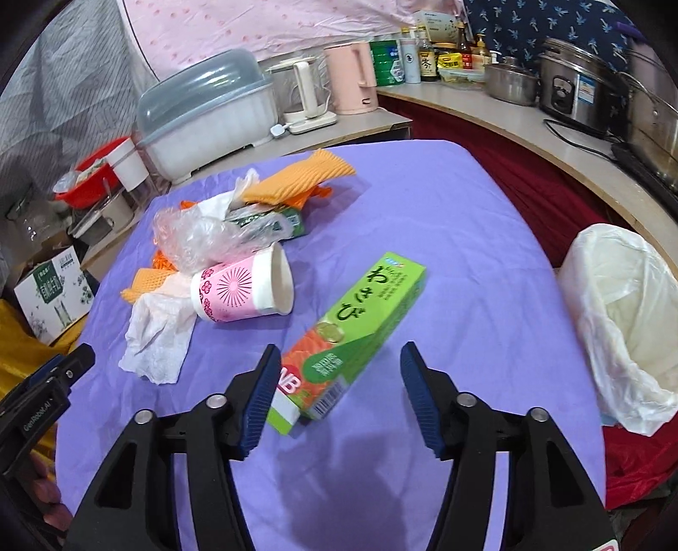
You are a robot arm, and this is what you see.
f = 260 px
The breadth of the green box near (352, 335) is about 4.8 cm.
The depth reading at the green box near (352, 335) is 18.1 cm.
